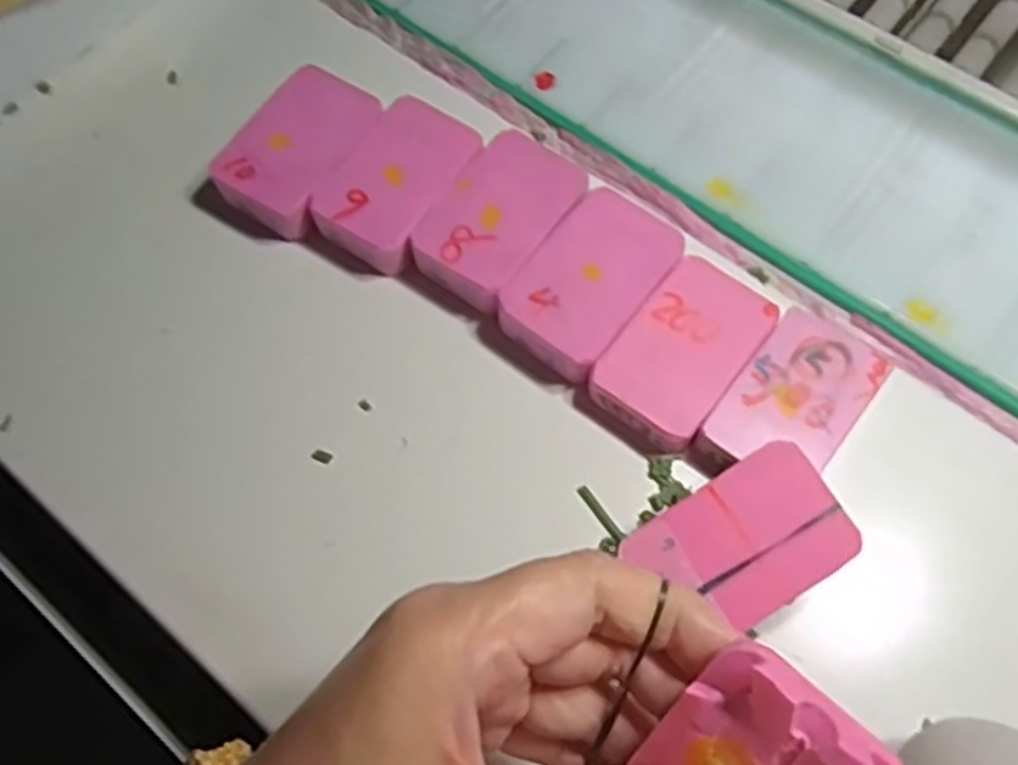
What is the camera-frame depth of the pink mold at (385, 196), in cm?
35.1
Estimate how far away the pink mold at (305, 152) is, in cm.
35.9
